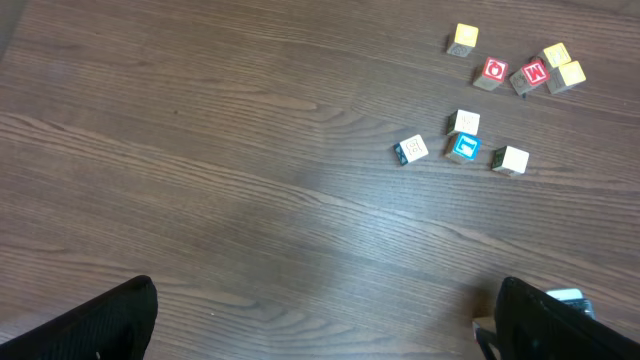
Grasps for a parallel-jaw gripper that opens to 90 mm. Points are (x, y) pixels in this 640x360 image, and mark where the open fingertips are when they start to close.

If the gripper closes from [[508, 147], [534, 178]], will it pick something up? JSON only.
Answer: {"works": false, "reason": "slips"}

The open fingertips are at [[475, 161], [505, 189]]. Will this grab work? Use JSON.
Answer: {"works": false, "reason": "slips"}

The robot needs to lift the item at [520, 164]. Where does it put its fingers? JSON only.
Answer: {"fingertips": [[487, 181], [527, 150]]}

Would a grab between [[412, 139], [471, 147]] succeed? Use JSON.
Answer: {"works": false, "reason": "finger_hits_object"}

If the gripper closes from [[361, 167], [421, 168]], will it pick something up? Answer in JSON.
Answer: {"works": false, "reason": "slips"}

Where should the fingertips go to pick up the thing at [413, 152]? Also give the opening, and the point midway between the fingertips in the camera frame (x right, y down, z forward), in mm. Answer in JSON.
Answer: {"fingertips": [[393, 178], [418, 124]], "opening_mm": 85, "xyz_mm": [117, -41, 451]}

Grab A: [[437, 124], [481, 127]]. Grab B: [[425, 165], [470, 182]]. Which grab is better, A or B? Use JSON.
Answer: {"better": "A", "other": "misses"}

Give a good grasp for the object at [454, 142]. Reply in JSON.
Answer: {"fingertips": [[436, 134], [481, 151]]}

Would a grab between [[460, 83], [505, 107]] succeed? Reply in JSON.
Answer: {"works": false, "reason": "slips"}

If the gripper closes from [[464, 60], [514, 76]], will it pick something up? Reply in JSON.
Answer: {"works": false, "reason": "blocked"}

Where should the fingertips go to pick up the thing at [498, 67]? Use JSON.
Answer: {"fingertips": [[459, 72], [511, 89]]}

